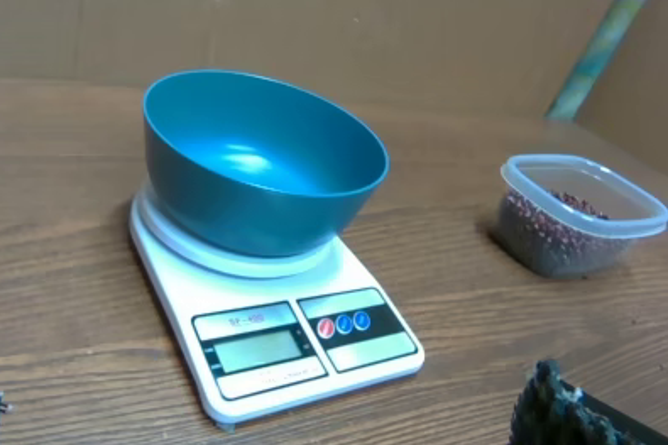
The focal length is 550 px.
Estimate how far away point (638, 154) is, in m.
0.935
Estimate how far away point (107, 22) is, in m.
0.577
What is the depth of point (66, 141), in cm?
48.5
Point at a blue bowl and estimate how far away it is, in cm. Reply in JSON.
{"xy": [268, 163], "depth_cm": 44.7}
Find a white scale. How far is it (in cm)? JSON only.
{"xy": [293, 334], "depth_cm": 32.9}
